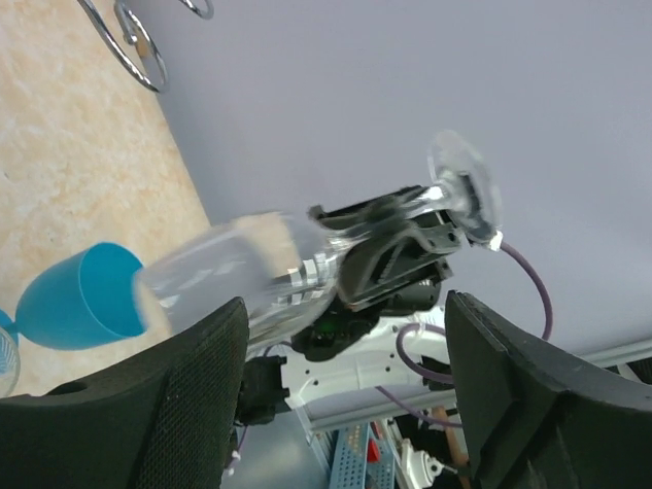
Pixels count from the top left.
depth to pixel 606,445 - 5.5 centimeters.
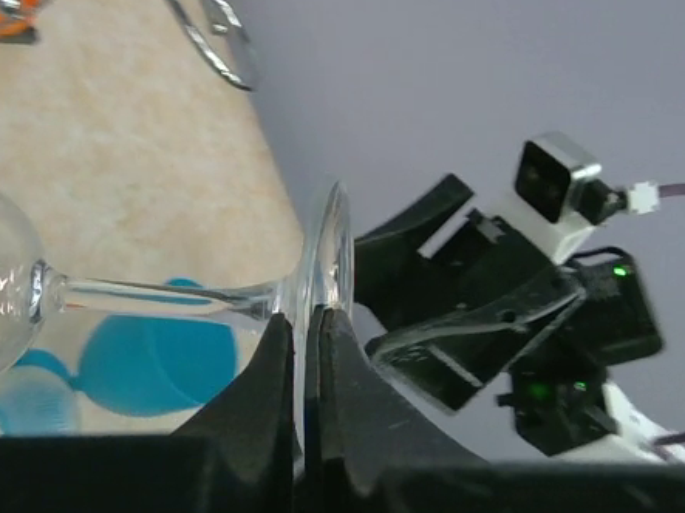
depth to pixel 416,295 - 40.8 centimeters.
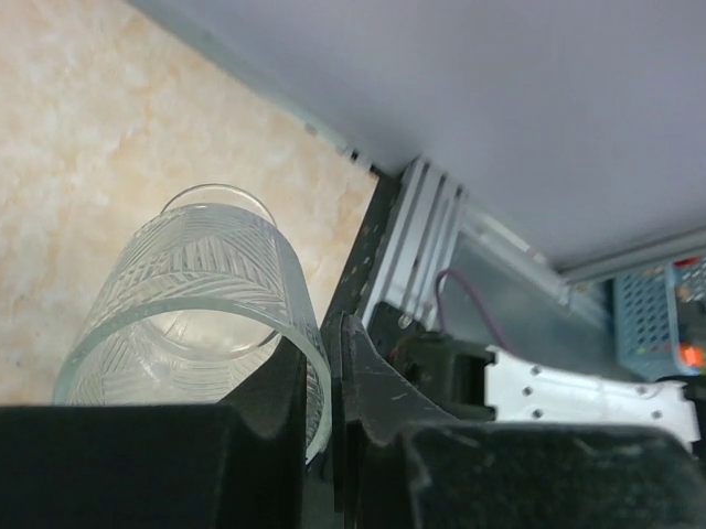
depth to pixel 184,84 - 49.1 centimeters.
